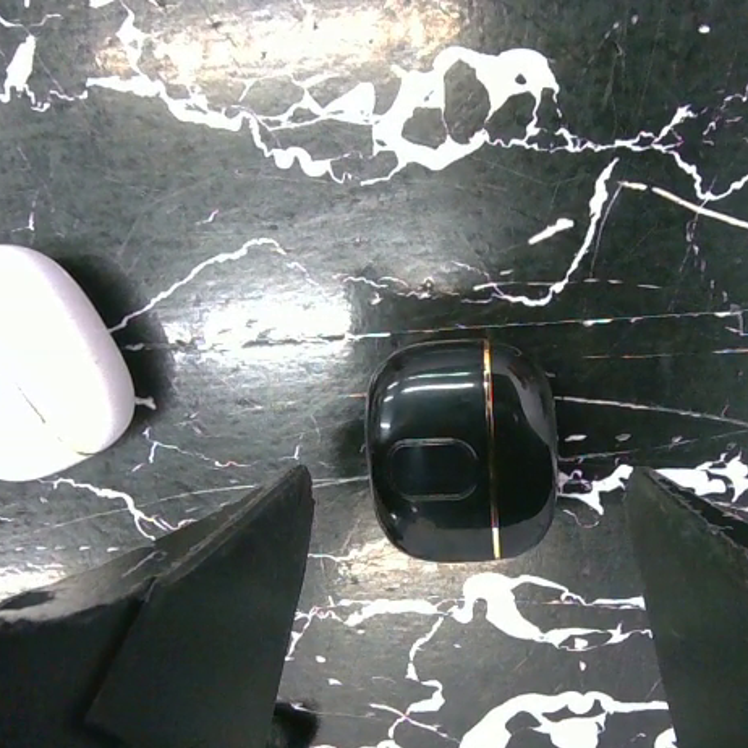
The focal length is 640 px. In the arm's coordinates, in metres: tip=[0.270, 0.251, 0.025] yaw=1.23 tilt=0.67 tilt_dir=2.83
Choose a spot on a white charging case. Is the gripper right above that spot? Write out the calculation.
White charging case: pixel (38, 376)
Where the gripper would land: (463, 478)
Error right in the image ≈ -0.096 m
Error up in the image ≈ 0.025 m
Image right, in the arm's axes = (cos(yaw), sin(yaw)) = (cos(1.23), sin(1.23)) = (0.334, 0.942)
Image up, in the arm's axes = (-sin(yaw), cos(yaw)) = (-0.942, 0.334)
Move = error right × image right + error up × image up = -0.096 × (0.334, 0.942) + 0.025 × (-0.942, 0.334) = (-0.056, -0.082) m
Goal = tip + move = (0.270, 0.251) + (-0.056, -0.082) = (0.214, 0.169) m
Length of the move = √((-0.056)² + (-0.082)²) = 0.099 m
Lined up (within 0.02 m)? 0.099 ≥ 0.02, so no
